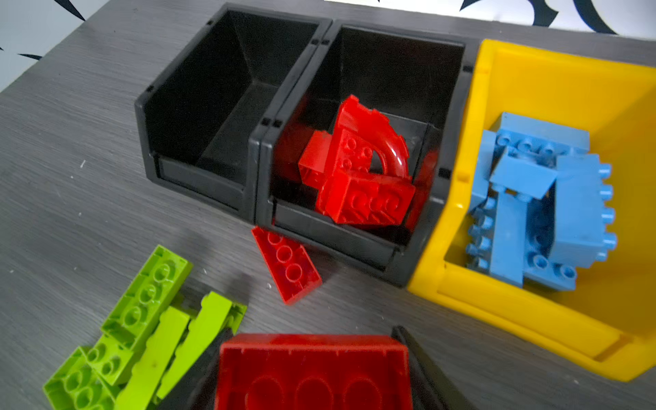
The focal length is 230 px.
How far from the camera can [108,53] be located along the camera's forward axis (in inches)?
14.73

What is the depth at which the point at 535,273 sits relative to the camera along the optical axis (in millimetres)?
159

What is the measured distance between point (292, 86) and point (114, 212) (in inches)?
8.89

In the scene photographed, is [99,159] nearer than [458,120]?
No

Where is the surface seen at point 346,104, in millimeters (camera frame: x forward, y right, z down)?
(194, 27, -81)

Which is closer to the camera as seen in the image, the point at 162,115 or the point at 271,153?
the point at 271,153

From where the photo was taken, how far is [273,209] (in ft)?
0.582

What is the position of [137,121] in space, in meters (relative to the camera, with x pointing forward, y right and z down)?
(0.196, -0.150, -0.068)

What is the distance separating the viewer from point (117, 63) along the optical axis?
36.1 cm

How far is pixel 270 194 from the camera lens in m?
0.175

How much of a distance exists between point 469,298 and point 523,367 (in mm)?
67

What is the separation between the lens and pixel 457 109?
0.153m

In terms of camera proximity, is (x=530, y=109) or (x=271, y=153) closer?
(x=271, y=153)

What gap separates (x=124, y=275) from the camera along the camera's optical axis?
0.215m

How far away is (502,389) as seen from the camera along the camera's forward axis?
0.507 feet

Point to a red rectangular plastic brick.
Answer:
(312, 376)

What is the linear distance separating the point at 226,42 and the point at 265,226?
19.6cm

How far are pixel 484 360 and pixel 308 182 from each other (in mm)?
183
